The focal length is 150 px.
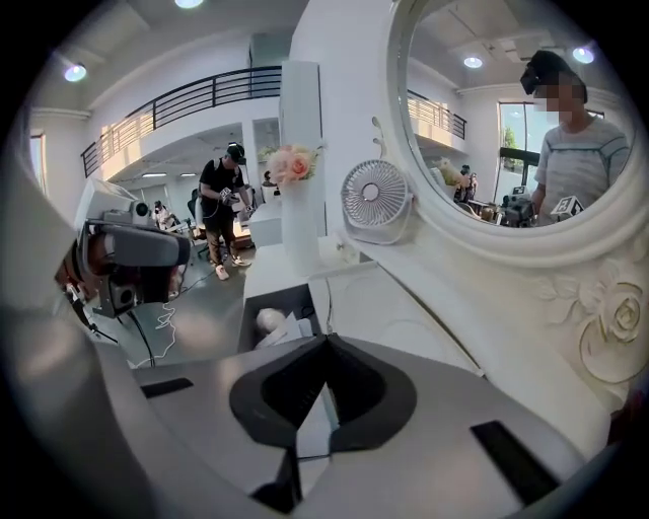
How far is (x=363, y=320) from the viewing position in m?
0.19

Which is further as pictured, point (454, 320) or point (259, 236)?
point (259, 236)

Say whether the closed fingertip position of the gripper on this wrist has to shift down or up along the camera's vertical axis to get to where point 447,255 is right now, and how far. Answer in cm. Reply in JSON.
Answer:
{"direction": "up", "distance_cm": 6.3}

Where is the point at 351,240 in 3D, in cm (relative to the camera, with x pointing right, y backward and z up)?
(6.1, -37.3, 5.1)

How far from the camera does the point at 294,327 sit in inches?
7.01

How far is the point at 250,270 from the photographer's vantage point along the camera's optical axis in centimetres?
45.3

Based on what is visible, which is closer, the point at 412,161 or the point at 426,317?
the point at 426,317

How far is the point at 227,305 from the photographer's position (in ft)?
4.44

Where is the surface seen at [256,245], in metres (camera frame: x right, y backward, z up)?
(-0.567, -1.156, 0.123)

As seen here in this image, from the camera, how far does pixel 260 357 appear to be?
0.221ft

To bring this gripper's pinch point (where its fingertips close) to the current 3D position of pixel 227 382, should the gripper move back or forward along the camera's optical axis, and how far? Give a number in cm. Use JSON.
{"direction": "back", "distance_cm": 6.5}

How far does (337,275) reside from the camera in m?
0.28

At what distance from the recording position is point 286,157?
273 millimetres

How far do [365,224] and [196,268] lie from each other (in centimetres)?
275.3

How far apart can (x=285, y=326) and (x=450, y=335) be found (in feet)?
0.69

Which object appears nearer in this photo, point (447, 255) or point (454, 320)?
point (454, 320)

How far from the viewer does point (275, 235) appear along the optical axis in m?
1.16

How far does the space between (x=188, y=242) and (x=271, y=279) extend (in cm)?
30.7

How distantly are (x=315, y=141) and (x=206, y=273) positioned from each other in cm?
217.0

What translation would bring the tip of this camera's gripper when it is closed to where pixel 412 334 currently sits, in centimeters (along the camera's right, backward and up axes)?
(11.2, -5.8, -3.7)

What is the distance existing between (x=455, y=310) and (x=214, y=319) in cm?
166.8

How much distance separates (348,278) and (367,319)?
9.3 centimetres

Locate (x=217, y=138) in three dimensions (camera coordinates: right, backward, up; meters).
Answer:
(-2.510, -2.489, 2.827)

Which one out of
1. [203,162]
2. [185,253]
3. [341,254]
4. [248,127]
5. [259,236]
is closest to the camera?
[185,253]

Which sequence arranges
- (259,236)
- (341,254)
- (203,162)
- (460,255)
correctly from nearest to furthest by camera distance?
1. (460,255)
2. (341,254)
3. (259,236)
4. (203,162)

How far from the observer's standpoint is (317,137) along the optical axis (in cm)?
90.1

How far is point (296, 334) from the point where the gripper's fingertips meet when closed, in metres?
0.08
